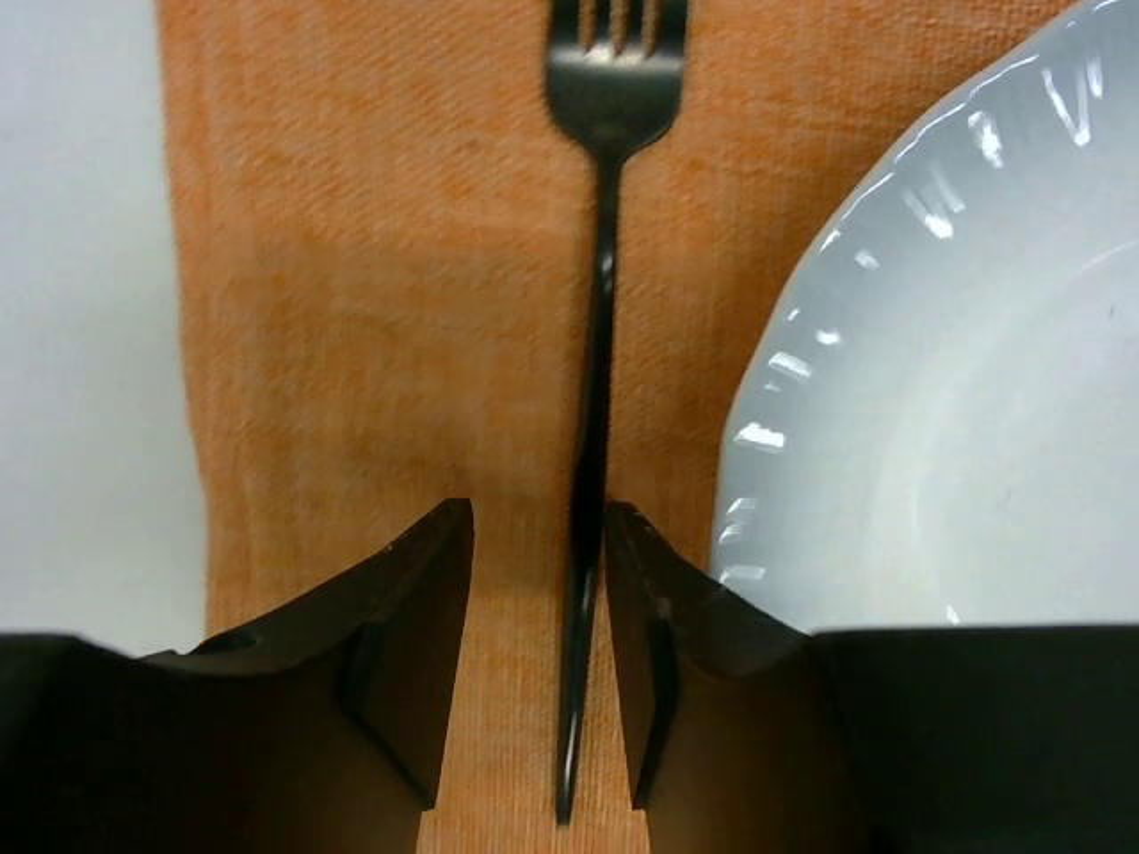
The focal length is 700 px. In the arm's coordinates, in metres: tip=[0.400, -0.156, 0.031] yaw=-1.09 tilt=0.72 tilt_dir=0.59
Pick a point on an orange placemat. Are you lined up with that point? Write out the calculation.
Orange placemat: pixel (381, 196)
Where the gripper would land, going straight down: (550, 505)
Error right in the image ≈ -0.033 m
Error up in the image ≈ 0.066 m
Image right, in the arm's axes = (cos(yaw), sin(yaw)) = (cos(-1.09), sin(-1.09)) = (0.462, -0.887)
Image up, in the arm's axes = (-sin(yaw), cos(yaw)) = (0.887, 0.462)
Move = error right · image right + error up · image up = -0.033 · (0.462, -0.887) + 0.066 · (0.887, 0.462) = (0.043, 0.060) m
New position = tip + move = (0.400, -0.156) + (0.043, 0.060) = (0.443, -0.096) m
Distance to move = √(0.043² + 0.060²) = 0.074 m
Lined up (within 0.02 m)? 0.074 ≥ 0.02, so no
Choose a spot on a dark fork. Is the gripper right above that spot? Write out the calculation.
Dark fork: pixel (611, 88)
Where the gripper would land, going straight down: (550, 505)
Error right in the image ≈ 0.014 m
Error up in the image ≈ 0.084 m
Image right, in the arm's axes = (cos(yaw), sin(yaw)) = (cos(-1.09), sin(-1.09)) = (0.462, -0.887)
Image up, in the arm's axes = (-sin(yaw), cos(yaw)) = (0.887, 0.462)
Move = error right · image right + error up · image up = 0.014 · (0.462, -0.887) + 0.084 · (0.887, 0.462) = (0.081, 0.026) m
New position = tip + move = (0.400, -0.156) + (0.081, 0.026) = (0.481, -0.130) m
Distance to move = √(0.081² + 0.026²) = 0.085 m
Lined up (within 0.02 m)? 0.085 ≥ 0.02, so no
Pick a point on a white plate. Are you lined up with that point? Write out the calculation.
White plate: pixel (931, 454)
Where the gripper would land, going straight down: (550, 505)
Error right in the image ≈ 0.075 m
Error up in the image ≈ 0.015 m
Image right, in the arm's axes = (cos(yaw), sin(yaw)) = (cos(-1.09), sin(-1.09)) = (0.462, -0.887)
Image up, in the arm's axes = (-sin(yaw), cos(yaw)) = (0.887, 0.462)
Move = error right · image right + error up · image up = 0.075 · (0.462, -0.887) + 0.015 · (0.887, 0.462) = (0.048, -0.060) m
New position = tip + move = (0.400, -0.156) + (0.048, -0.060) = (0.448, -0.216) m
Distance to move = √(0.048² + (-0.060)²) = 0.077 m
Lined up (within 0.02 m)? 0.077 ≥ 0.02, so no
